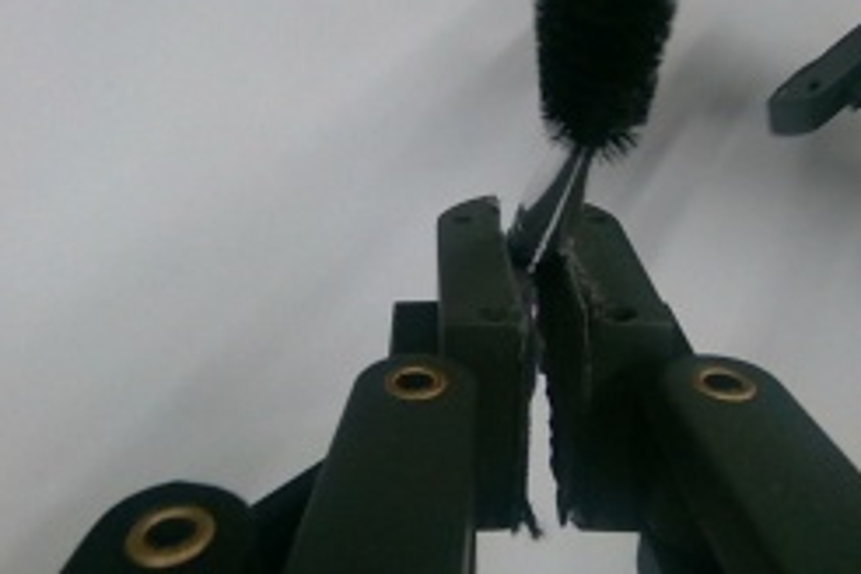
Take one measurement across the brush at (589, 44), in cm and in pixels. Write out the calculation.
True size: about 1.3 cm
Edge pixels: (539, 39), (658, 52)
Apparent size = sqrt((658 - 539)^2 + (52 - 39)^2) = 120 px
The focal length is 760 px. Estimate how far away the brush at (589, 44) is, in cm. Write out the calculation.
Depth = focal length * true size / apparent size = 760 * 1.3 / 120 = 8.2 cm
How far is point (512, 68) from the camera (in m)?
0.332
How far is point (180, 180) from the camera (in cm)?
25.6
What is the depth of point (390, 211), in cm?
27.0
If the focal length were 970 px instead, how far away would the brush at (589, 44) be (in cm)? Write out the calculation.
Depth = focal length * true size / apparent size = 970 * 1.3 / 120 = 10.5 cm
